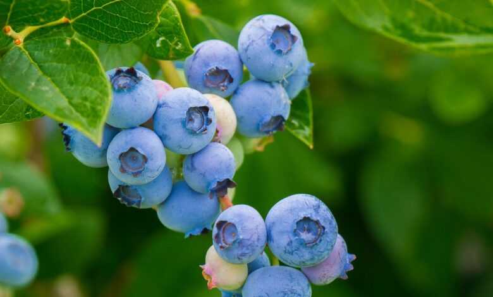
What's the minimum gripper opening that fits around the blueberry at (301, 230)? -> roughly 1.6 centimeters
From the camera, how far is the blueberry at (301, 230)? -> roughly 21.6 centimeters
